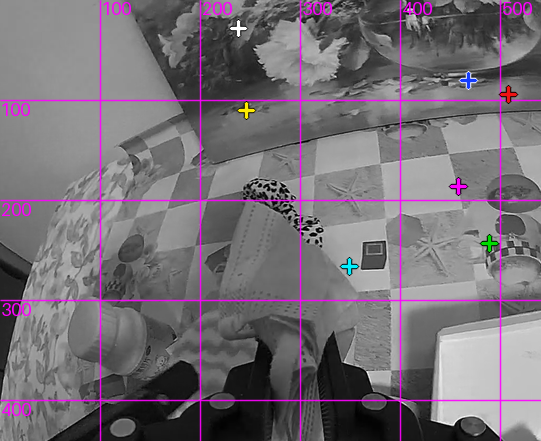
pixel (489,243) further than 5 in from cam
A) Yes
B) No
A)
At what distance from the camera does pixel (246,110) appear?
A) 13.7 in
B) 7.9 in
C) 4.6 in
A)
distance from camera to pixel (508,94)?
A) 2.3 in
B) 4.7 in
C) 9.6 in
C)
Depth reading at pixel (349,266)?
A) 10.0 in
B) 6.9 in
A)
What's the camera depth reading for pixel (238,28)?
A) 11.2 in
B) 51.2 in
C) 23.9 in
A)
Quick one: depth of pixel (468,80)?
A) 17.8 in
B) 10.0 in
B)
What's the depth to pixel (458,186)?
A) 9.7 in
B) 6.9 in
A)
